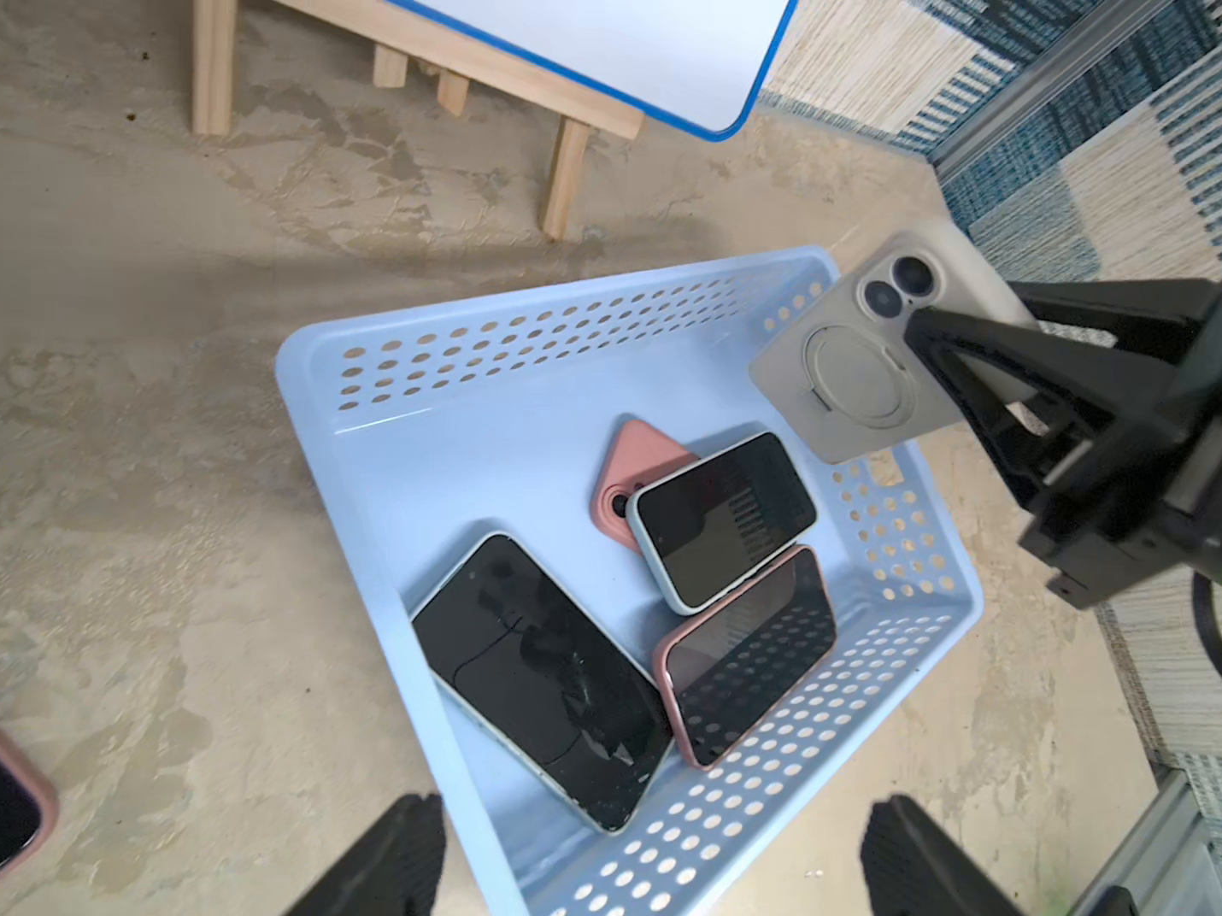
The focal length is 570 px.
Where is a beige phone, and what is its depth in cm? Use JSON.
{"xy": [860, 372], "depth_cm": 26.3}
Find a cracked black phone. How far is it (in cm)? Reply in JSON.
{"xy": [543, 676], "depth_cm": 28.6}
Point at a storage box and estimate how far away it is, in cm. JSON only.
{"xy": [543, 319], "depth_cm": 27.8}
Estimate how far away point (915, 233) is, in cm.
20.6
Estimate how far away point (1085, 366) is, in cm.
17.7
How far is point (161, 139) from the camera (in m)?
0.268
